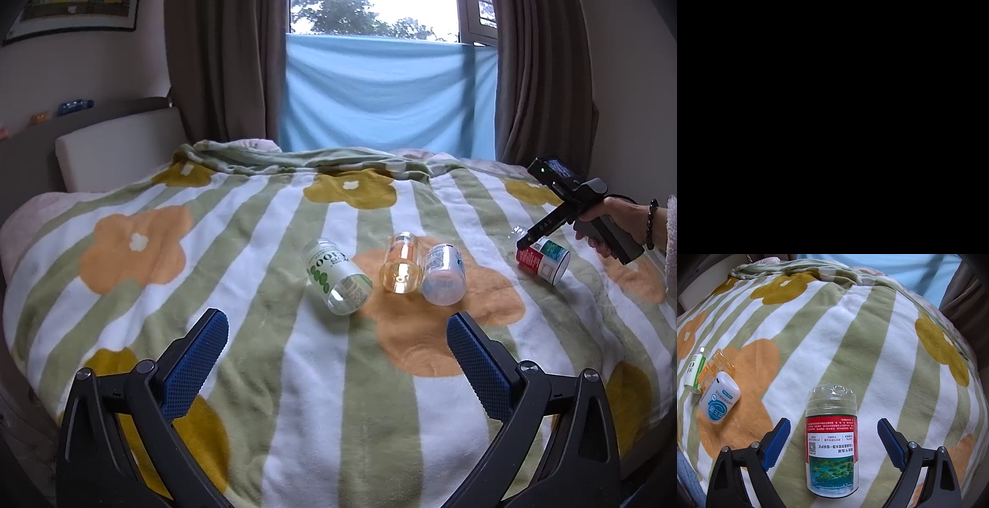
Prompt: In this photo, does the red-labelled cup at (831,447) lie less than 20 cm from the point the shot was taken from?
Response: Yes.

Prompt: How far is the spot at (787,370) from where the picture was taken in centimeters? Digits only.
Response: 18.0

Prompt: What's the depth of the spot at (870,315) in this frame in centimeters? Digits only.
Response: 21.4

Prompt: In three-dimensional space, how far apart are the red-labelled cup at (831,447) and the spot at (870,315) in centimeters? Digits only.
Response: 24.9

